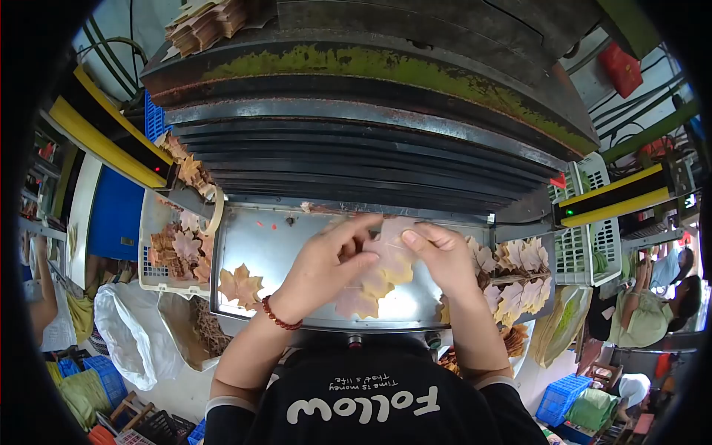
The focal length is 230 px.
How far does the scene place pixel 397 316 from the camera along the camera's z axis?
37.6 centimetres

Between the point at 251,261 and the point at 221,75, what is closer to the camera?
the point at 221,75

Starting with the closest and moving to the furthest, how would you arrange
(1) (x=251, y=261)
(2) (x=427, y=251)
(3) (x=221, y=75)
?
(3) (x=221, y=75)
(2) (x=427, y=251)
(1) (x=251, y=261)

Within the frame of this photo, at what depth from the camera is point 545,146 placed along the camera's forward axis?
18.2 centimetres

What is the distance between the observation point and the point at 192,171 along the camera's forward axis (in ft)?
1.537

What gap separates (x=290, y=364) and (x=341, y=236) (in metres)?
0.387

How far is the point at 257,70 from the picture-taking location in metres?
0.125

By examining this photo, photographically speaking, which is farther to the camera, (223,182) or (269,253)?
(269,253)

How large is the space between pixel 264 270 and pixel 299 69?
31.4 centimetres

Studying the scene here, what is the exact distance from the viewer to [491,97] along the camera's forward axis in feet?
0.466

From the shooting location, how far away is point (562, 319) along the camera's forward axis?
63.7 centimetres

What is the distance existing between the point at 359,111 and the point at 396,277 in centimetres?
20.6

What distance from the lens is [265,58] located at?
0.376ft

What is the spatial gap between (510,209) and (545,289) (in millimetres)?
207

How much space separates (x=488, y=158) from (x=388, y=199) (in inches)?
6.61

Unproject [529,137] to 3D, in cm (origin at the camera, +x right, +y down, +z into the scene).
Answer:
(16.4, -9.2, 17.6)

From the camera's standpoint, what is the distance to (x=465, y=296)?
25.0 centimetres

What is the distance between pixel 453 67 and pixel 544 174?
8.02 inches

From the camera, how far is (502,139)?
0.623 feet

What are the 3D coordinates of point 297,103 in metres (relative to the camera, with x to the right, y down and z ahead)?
(-0.060, -0.105, 0.165)

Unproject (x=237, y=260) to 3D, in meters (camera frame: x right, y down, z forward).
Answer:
(-0.228, 0.056, 0.348)

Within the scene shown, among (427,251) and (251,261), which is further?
(251,261)

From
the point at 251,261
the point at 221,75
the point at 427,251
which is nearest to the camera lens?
the point at 221,75
